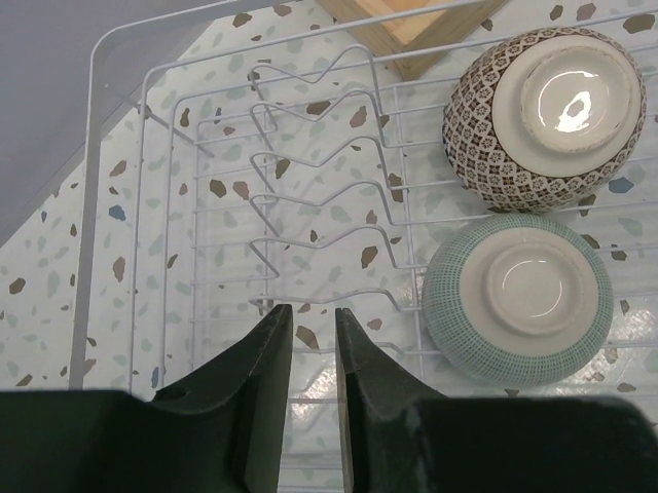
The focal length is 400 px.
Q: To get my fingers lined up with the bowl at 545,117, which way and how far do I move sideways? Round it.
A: I'd say 12 cm right.
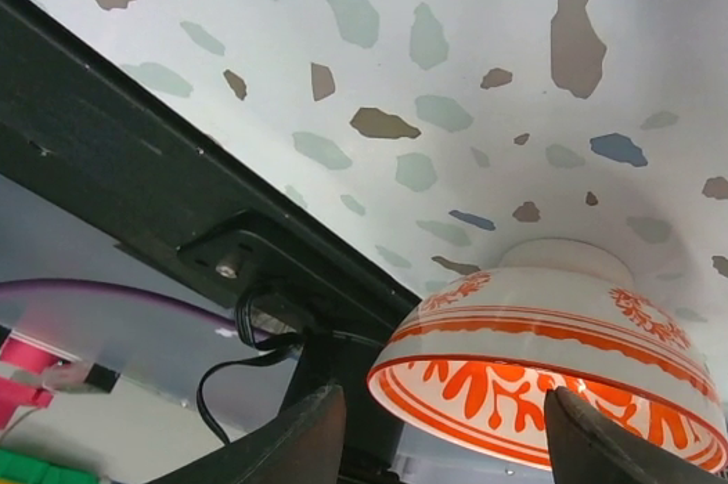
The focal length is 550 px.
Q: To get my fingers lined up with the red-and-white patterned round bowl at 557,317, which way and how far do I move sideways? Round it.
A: I'd say 3 cm right.
